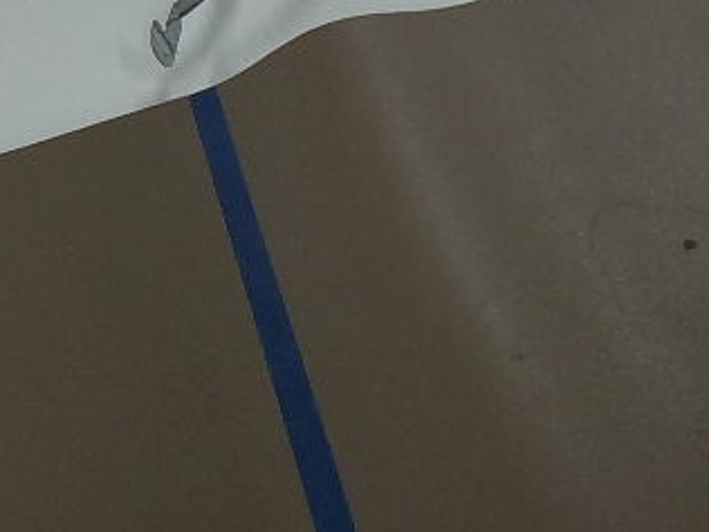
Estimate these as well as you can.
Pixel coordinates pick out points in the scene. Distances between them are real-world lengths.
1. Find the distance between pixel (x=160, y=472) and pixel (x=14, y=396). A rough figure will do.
2 inches
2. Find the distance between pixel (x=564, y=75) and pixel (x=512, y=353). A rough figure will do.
4 inches
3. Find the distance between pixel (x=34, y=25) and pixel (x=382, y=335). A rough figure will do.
13 inches
